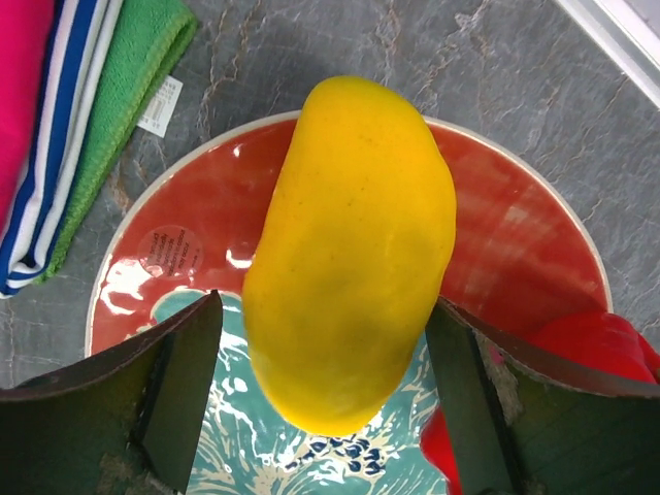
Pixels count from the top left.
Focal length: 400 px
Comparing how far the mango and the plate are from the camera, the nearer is the mango.
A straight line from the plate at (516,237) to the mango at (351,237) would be 80 mm long.
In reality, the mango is 60 mm wide.
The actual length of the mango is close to 109 mm.
